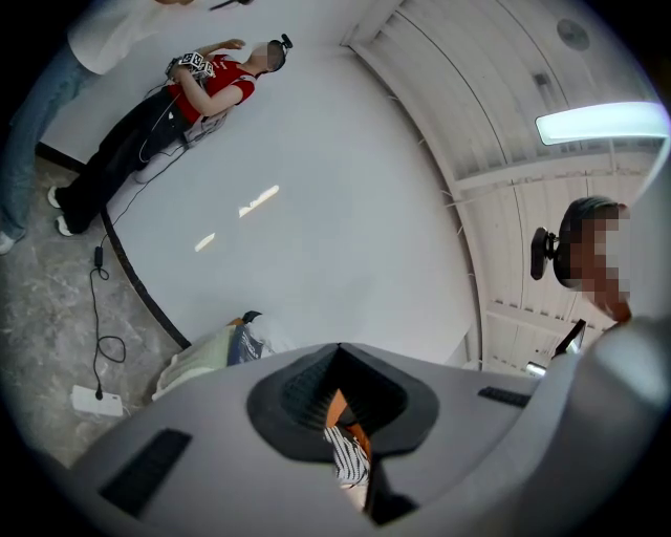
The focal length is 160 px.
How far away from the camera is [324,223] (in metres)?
0.95

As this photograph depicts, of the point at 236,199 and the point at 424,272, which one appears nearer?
the point at 236,199

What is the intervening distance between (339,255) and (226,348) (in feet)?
2.50

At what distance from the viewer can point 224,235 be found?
0.77m

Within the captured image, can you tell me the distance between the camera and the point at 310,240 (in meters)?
0.93

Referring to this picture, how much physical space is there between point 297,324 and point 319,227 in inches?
24.18

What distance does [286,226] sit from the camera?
34.48 inches

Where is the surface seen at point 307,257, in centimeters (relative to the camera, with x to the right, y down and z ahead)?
(-15.9, -4.4, 92.9)

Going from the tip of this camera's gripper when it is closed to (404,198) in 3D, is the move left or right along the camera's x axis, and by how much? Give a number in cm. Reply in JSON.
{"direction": "right", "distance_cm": 54.1}

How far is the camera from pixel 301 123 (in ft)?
2.75

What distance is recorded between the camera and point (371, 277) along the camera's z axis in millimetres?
1084

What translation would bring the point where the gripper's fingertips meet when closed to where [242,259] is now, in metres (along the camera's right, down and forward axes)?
(-0.516, -0.083, 0.698)

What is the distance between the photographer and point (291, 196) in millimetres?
871

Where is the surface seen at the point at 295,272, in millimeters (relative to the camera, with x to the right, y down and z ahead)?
(-230, 43, 910)

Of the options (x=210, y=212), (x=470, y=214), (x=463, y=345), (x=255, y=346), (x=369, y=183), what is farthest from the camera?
(x=463, y=345)

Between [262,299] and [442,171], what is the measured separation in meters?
1.83

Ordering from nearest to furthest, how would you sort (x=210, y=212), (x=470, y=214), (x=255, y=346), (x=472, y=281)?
(x=255, y=346) → (x=210, y=212) → (x=470, y=214) → (x=472, y=281)

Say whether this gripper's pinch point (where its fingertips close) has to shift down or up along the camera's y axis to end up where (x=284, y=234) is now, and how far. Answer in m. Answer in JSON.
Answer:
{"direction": "up", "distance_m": 0.228}

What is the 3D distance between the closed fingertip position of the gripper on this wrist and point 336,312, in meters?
0.94

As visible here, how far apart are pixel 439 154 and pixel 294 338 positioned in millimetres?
1907

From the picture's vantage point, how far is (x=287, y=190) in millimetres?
860

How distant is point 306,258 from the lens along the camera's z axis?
928 millimetres

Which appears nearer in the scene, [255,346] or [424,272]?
[255,346]

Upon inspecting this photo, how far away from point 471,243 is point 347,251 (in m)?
1.43

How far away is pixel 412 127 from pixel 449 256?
132.5 centimetres

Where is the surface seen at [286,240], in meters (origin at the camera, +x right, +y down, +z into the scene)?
(-0.274, -0.139, 0.883)
